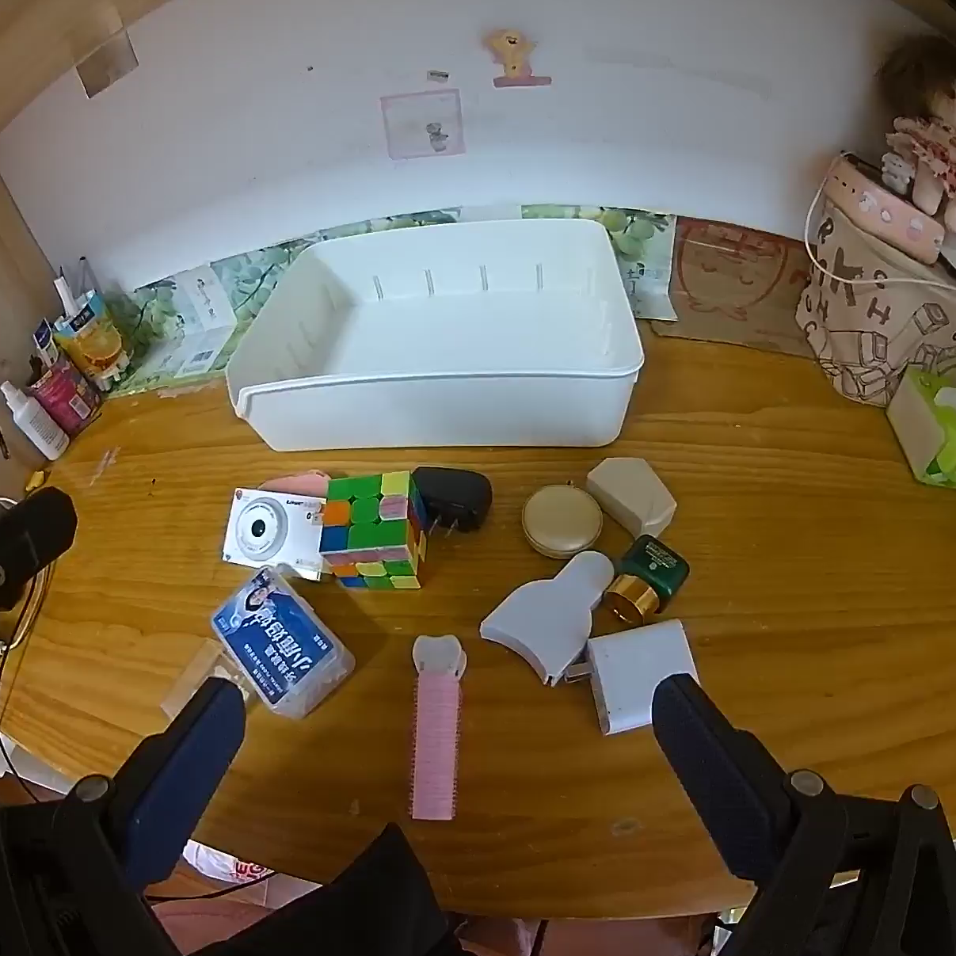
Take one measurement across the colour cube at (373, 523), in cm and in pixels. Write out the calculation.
Actual size ≈ 7.3 cm
Edges: (373, 474), (373, 588)
Apparent size = 588 - 474 = 114 px
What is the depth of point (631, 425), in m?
0.359
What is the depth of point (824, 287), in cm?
32.0
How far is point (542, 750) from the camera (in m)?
0.253
